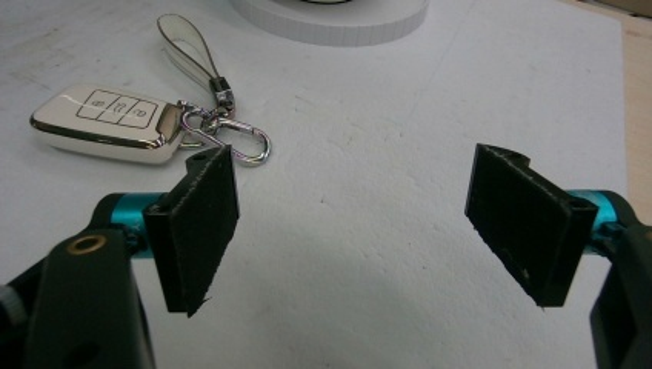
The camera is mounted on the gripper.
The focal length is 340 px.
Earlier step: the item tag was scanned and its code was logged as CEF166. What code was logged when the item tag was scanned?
The code logged from the item tag was CEF166.
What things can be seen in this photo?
Key fob with strap and clip, gripper fingers, round white object, white surface
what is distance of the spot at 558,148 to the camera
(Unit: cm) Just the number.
19.1
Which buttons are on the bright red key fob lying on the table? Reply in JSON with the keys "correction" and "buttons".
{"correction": "The key fob is cream or white with shiny metallic trim, not bright red", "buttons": "three buttons marked with small icons"}
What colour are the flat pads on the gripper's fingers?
Black
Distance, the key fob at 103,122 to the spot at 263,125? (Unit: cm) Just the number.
7.4
